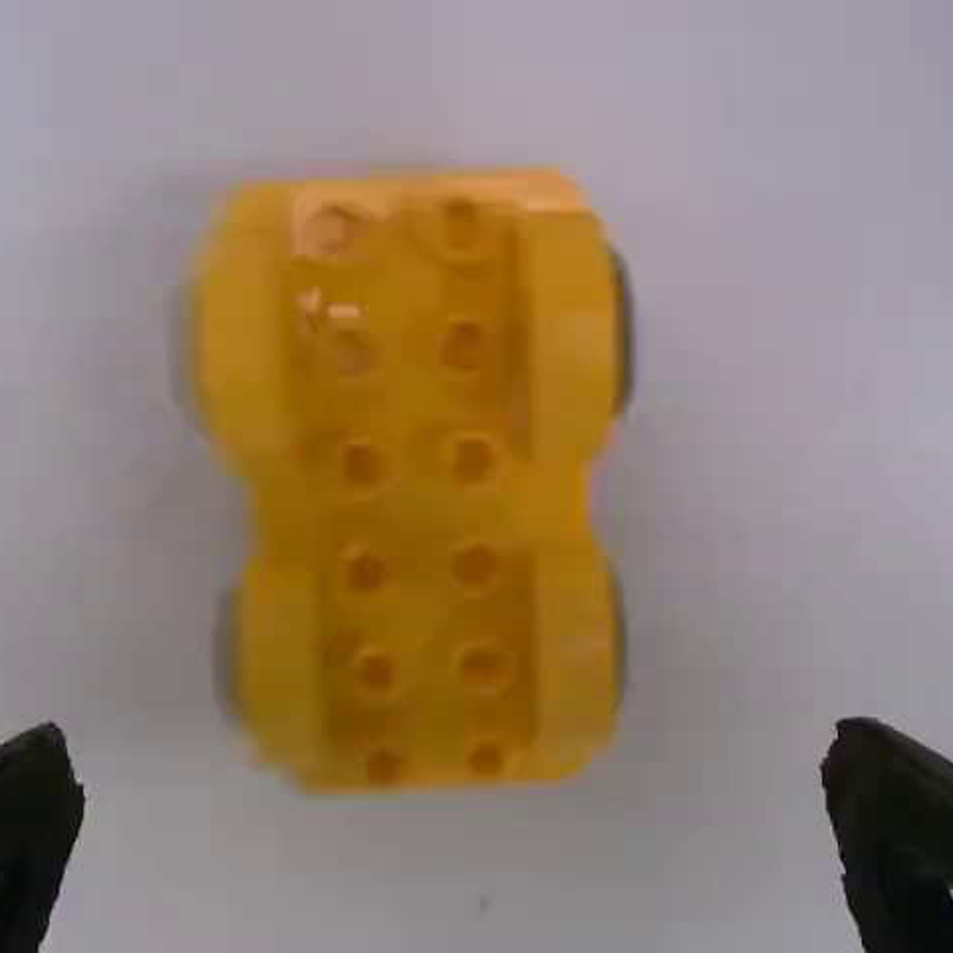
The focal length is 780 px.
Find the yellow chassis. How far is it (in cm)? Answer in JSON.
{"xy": [415, 499], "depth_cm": 11.4}
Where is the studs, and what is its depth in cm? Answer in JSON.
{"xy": [473, 566], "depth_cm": 11.7}
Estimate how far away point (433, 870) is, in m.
0.16
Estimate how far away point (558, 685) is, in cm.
11.6
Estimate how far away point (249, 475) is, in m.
0.11
